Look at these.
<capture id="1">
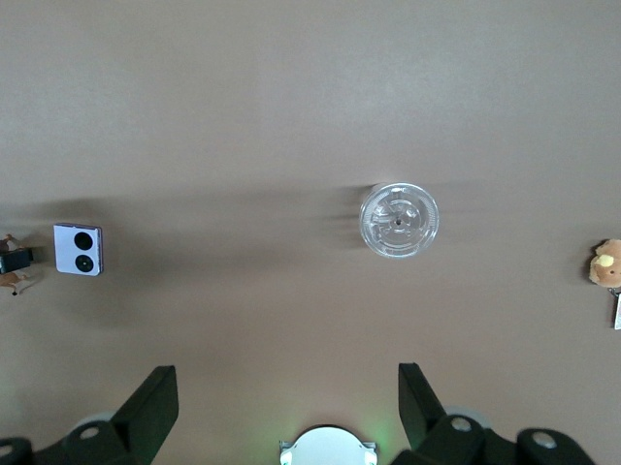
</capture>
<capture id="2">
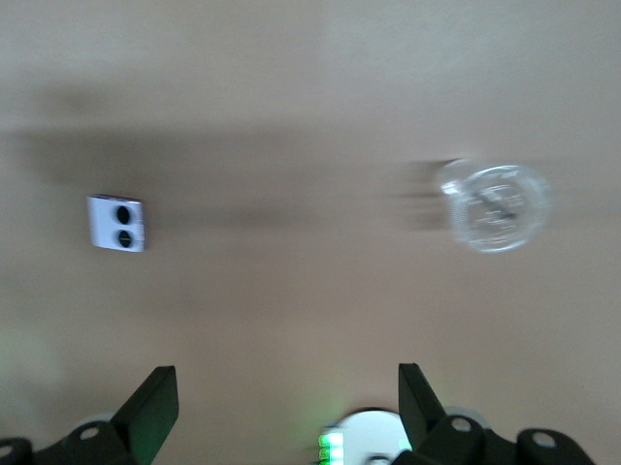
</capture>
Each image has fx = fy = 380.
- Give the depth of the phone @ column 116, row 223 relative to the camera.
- Roughly 22.5 in.
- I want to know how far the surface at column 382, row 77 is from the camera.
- Roughly 19.0 in.
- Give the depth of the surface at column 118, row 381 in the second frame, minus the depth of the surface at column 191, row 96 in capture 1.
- 5.7 in.
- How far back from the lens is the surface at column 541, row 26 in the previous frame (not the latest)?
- Roughly 20.8 in.
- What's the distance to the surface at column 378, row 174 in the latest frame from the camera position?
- Roughly 20.9 in.
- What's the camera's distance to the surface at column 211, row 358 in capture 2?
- Roughly 26.7 in.
